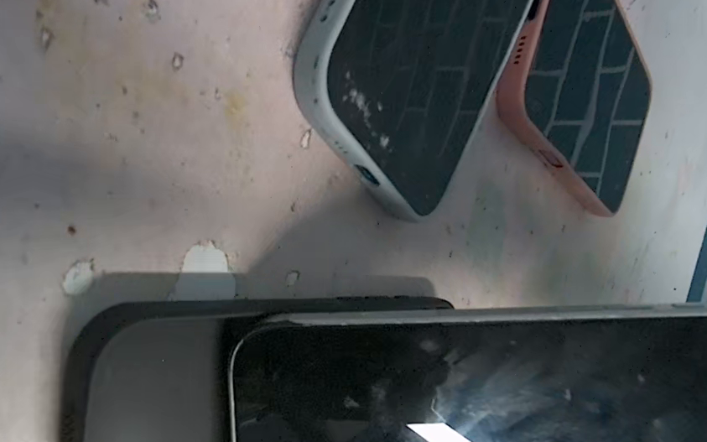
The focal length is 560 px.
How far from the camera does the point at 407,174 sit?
0.176 meters

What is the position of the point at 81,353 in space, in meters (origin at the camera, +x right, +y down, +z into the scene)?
(-0.057, 0.026, 0.109)

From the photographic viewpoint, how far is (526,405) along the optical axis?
0.133 m

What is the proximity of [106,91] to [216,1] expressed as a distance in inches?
1.27

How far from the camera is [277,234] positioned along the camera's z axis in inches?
5.90

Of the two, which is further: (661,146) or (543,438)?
(661,146)

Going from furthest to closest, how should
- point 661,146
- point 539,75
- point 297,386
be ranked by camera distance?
point 661,146, point 539,75, point 297,386

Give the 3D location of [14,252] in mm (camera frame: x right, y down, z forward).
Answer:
(-64, 6, 98)

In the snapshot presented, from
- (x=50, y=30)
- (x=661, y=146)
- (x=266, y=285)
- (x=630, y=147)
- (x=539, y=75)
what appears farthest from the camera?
(x=661, y=146)

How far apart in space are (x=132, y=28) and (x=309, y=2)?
0.050 meters

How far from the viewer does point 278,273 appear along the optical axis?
6.01 inches

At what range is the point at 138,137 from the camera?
115mm

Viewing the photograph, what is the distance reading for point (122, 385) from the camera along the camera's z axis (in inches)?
4.64

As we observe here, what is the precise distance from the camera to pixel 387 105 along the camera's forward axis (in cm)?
16.2

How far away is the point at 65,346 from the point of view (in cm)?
10.7

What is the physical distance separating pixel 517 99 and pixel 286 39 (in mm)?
116

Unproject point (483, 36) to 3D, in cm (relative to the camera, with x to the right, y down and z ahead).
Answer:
(4.0, -5.3, 19.6)

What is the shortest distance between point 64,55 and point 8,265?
38 mm

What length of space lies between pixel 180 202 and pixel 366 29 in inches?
2.48

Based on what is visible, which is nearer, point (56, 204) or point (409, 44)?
point (56, 204)

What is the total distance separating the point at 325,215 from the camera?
0.164 metres

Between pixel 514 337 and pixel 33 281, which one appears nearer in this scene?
pixel 33 281

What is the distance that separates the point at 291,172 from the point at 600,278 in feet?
0.966
